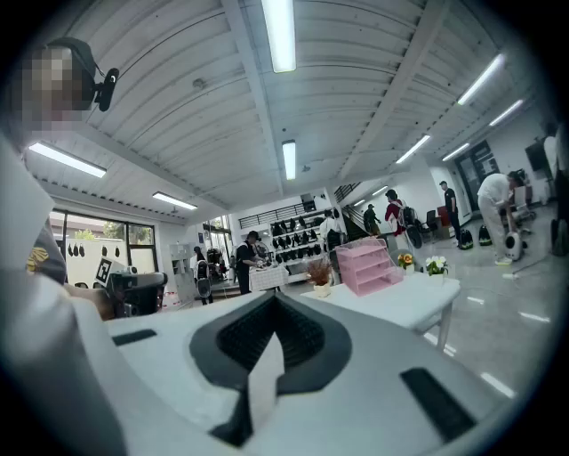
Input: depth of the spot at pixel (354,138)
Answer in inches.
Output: Somewhere near 87.2 inches.
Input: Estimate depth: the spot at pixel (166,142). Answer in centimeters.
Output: Roughly 138.3 centimeters.
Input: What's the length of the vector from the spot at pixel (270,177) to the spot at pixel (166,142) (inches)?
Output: Somewhere around 91.5 inches.
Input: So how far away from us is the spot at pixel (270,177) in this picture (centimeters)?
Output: Roughly 324.2 centimeters.
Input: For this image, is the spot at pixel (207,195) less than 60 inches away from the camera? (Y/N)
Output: N.
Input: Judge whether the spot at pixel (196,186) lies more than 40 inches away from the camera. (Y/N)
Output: Y.
